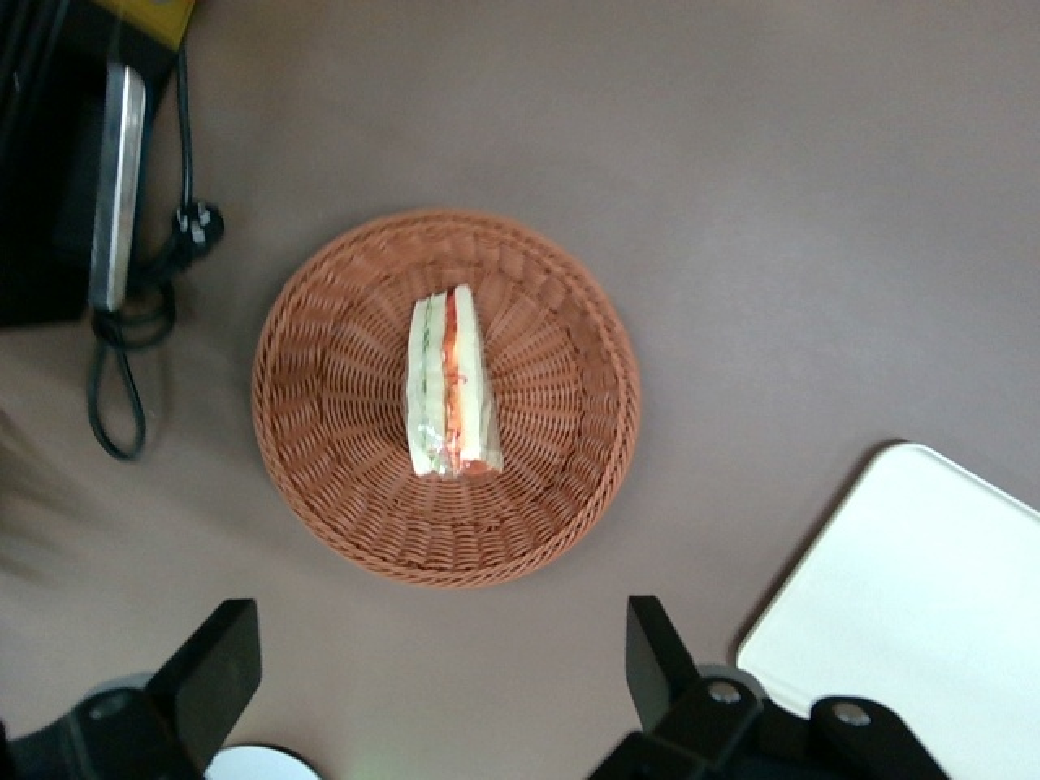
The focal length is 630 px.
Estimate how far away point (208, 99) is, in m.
0.484
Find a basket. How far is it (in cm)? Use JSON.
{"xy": [333, 342], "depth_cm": 50.5}
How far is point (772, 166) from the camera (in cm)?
49.1
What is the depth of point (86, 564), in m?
0.567
